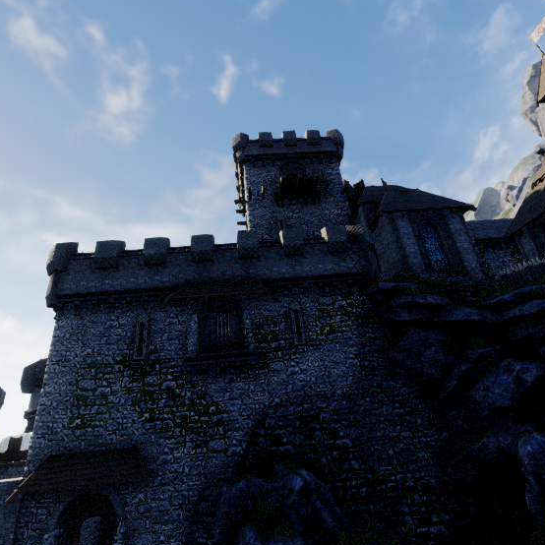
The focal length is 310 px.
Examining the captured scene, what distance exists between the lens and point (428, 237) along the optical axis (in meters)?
22.7

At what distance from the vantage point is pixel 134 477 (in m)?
15.5

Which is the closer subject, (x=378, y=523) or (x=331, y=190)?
(x=378, y=523)

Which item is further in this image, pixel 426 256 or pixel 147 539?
pixel 426 256

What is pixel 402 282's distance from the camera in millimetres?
19374

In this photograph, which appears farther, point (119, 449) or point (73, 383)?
point (73, 383)

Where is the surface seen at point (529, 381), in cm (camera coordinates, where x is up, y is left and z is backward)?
(-491, -1172, -1457)

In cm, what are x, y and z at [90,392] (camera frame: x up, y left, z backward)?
(-648, 992, -1757)

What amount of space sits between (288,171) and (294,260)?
567 inches

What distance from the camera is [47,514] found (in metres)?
15.4

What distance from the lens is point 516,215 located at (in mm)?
26206

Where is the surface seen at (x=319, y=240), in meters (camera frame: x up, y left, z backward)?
(2.25, -3.20, -21.53)

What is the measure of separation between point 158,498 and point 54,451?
5.88 meters

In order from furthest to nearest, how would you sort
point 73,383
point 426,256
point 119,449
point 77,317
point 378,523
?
point 426,256, point 77,317, point 73,383, point 119,449, point 378,523

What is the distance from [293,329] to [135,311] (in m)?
9.75

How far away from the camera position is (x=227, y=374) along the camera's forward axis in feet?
59.8

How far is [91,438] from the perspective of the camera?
16733 mm

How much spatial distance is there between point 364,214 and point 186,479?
21900mm

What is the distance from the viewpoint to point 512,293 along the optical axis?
670 inches

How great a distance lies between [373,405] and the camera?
17520 millimetres

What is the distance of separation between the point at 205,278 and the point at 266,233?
999 centimetres

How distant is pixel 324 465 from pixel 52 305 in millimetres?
17871

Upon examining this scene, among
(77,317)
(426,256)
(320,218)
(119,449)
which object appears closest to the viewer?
(119,449)
